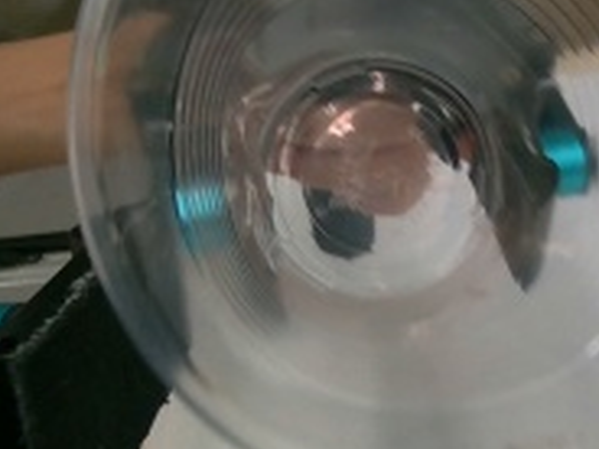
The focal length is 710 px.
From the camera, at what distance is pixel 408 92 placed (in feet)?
0.528

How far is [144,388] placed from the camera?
93 mm

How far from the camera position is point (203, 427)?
29.9cm

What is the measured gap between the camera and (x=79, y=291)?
78mm

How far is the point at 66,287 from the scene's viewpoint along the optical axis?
0.078 meters

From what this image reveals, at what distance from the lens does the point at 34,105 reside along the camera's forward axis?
1.155 feet

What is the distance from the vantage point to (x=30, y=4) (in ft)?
8.296
